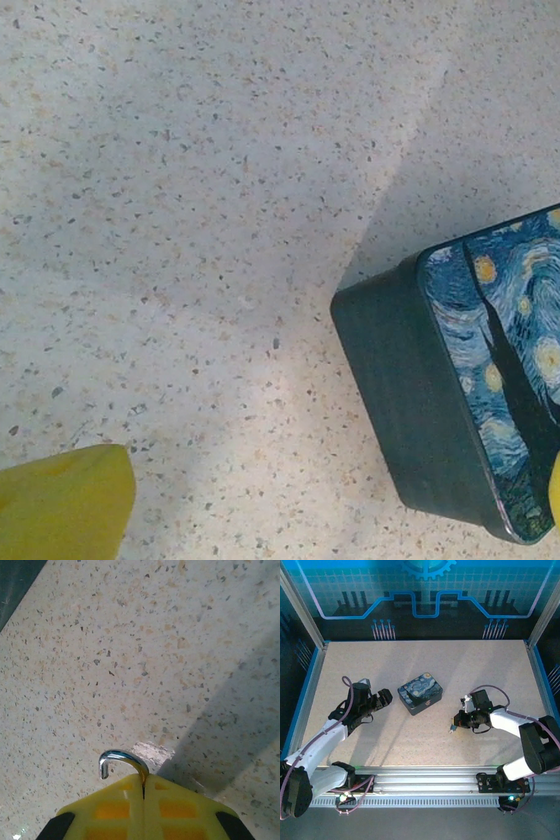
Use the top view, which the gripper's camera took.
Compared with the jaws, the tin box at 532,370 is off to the right.
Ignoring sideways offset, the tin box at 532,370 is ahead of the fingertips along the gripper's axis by 110 millimeters.
